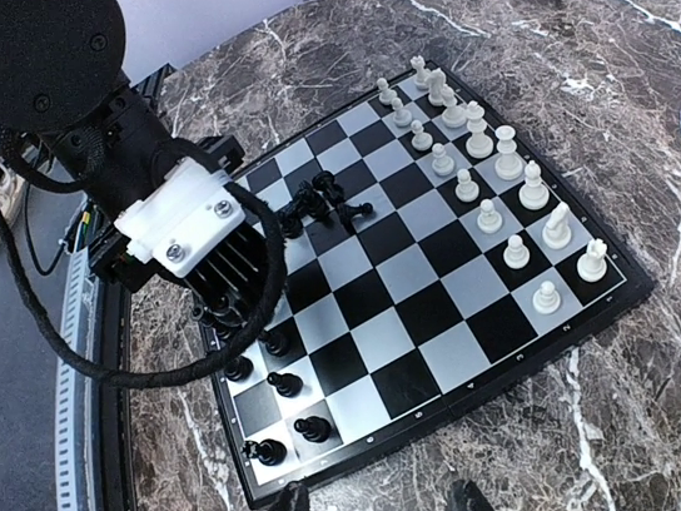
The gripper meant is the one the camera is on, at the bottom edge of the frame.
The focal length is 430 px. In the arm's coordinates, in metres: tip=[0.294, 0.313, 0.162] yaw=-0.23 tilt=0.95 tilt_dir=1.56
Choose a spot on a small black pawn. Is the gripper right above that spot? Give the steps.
Small black pawn: pixel (271, 451)
Spot straight below the gripper: (458, 490)
Error right in the image ~ -0.108 m
Error up in the image ~ 0.022 m
Image right, in the arm's axes = (cos(yaw), sin(yaw)) = (cos(-0.23), sin(-0.23)) = (0.974, -0.228)
Image up, in the arm's axes = (-sin(yaw), cos(yaw)) = (0.228, 0.974)
Move = error right * image right + error up * image up = -0.108 * (0.974, -0.228) + 0.022 * (0.228, 0.974) = (-0.100, 0.046) m
Target = tip + move = (0.294, 0.313) + (-0.100, 0.046) = (0.194, 0.359) m
Distance to move = sqrt((-0.100)**2 + 0.046**2) = 0.110 m
Lined up (within 0.02 m)? 0.110 >= 0.02, so no
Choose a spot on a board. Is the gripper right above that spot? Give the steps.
Board: pixel (407, 320)
Spot straight below the gripper: (458, 490)
Error right in the image ~ -0.024 m
Error up in the image ~ 0.101 m
Image right, in the arm's axes = (cos(yaw), sin(yaw)) = (cos(-0.23), sin(-0.23)) = (0.974, -0.228)
Image up, in the arm's axes = (-sin(yaw), cos(yaw)) = (0.228, 0.974)
Move = error right * image right + error up * image up = -0.024 * (0.974, -0.228) + 0.101 * (0.228, 0.974) = (0.000, 0.104) m
Target = tip + move = (0.294, 0.313) + (0.000, 0.104) = (0.294, 0.417) m
Distance to move = sqrt(0.000**2 + 0.104**2) = 0.104 m
Lined up (within 0.02 m)? 0.104 >= 0.02, so no
